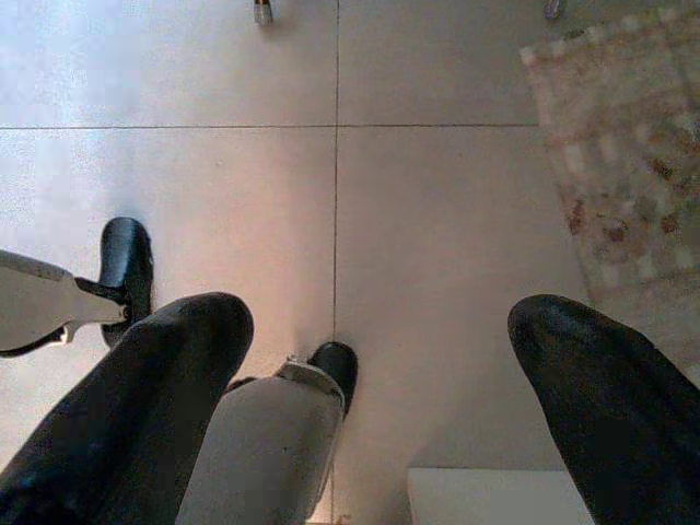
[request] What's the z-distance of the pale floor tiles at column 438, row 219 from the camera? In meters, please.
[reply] 0.609
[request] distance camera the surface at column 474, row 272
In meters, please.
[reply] 0.609
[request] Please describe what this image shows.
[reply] The image shows a downward view of a pale tiled floor with two dark gripper fingers in the foreground, light-coloured mechanical parts with dark ends at the left, a patterned beige rug at the right, and part of a plain white object at the bottom.
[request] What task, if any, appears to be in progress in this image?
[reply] No manipulation task is evident, as the dark gripper fingers are apart and hold nothing above the floor.
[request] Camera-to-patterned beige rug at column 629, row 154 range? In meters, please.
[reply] 0.607
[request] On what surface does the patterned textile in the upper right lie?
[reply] The patterned textile lies on the pale tiled floor.
